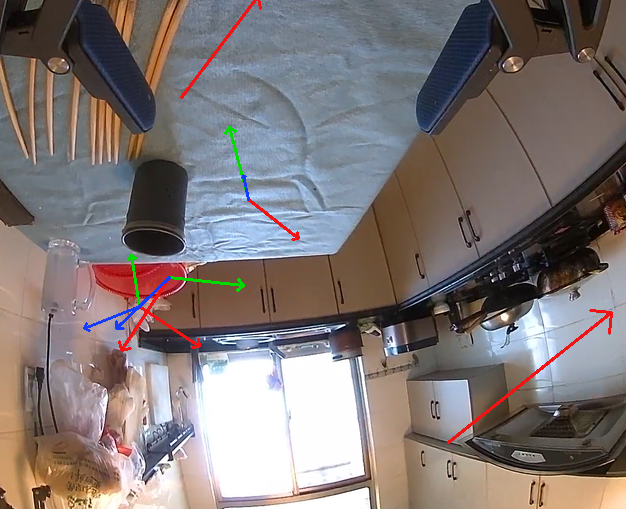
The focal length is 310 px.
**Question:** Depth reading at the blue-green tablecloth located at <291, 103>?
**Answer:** Around 0.291 meters.

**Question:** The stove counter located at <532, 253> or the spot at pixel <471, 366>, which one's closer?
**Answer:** I'd say the stove counter located at <532, 253>.

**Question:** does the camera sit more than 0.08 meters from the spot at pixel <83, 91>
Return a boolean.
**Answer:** true

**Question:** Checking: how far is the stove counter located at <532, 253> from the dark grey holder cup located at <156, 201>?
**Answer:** Best guess: 1.217 meters.

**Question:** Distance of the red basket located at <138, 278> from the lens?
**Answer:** Approximately 0.989 meters.

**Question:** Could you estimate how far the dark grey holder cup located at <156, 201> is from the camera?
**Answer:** I'd say 0.317 meters.

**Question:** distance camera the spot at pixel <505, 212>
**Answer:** It's about 0.864 meters away.

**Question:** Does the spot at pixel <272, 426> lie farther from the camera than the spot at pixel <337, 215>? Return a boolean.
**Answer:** true

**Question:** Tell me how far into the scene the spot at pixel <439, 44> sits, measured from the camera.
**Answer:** Roughly 0.230 meters.

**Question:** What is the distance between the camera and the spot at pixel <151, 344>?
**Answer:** 1.526 meters.

